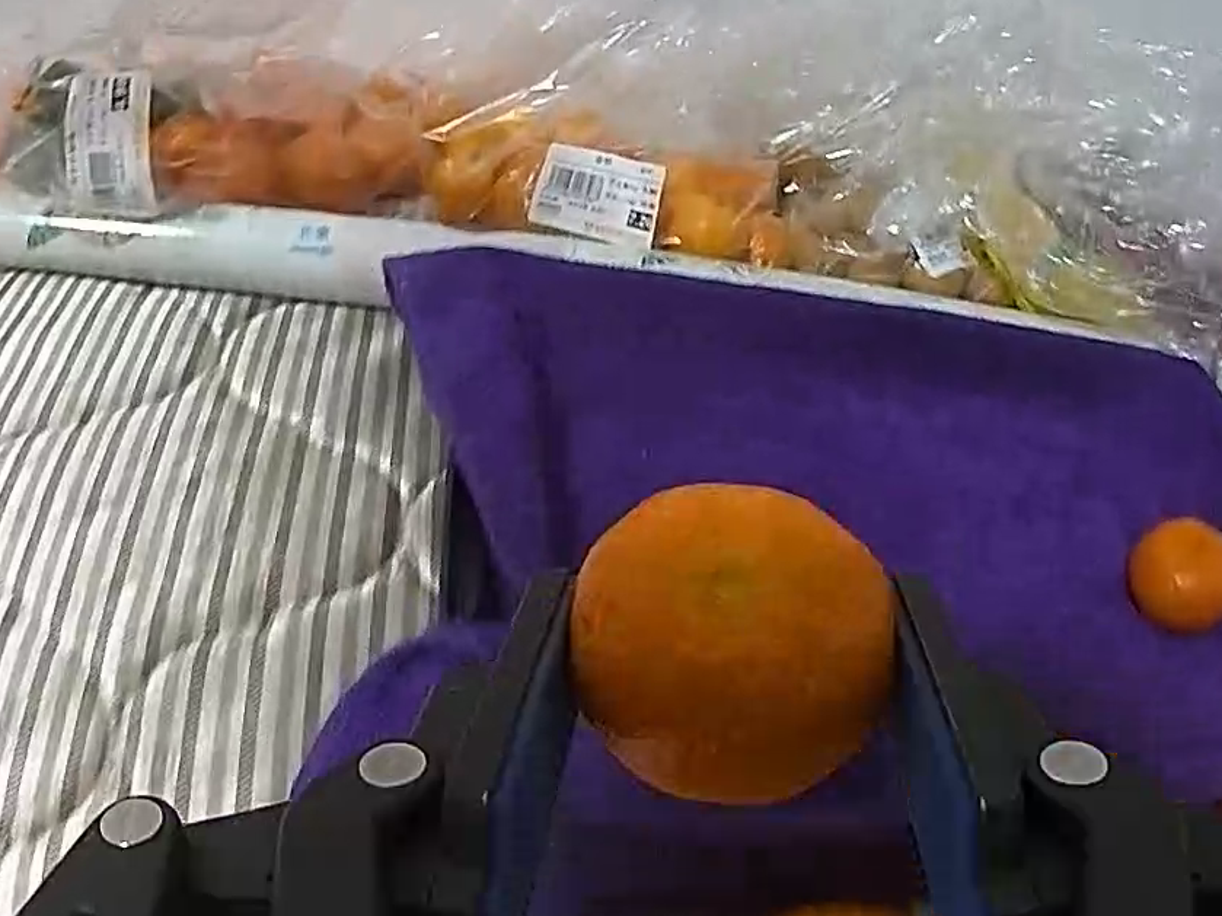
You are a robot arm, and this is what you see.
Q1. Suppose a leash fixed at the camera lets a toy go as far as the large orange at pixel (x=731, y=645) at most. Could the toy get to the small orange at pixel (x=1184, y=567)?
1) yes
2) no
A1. 2) no

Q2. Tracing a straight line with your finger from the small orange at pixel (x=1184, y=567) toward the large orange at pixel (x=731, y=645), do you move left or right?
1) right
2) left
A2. 2) left

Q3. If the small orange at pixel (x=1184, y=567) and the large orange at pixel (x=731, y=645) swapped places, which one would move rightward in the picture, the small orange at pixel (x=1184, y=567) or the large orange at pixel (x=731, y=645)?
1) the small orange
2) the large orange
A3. 2) the large orange

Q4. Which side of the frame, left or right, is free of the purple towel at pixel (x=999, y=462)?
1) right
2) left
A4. 2) left

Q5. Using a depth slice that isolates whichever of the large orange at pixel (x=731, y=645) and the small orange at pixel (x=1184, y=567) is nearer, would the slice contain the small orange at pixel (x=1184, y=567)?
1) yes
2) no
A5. 2) no

